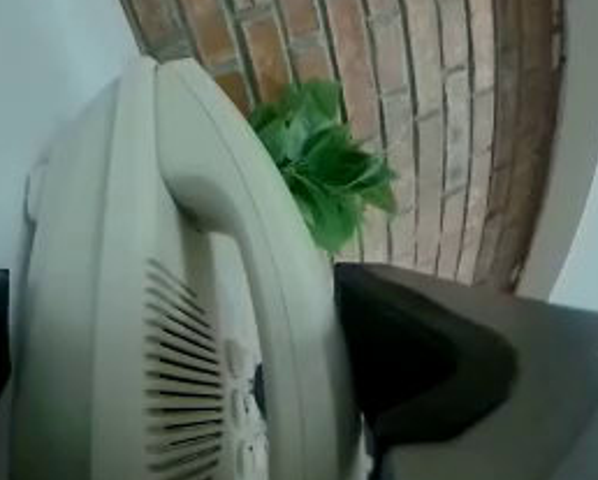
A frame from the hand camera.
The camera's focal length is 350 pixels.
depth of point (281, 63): 42.8 cm
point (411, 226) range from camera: 72.7 cm
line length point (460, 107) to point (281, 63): 33.0 cm
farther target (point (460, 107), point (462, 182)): Point (462, 182)
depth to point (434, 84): 52.8 cm
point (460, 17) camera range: 46.5 cm
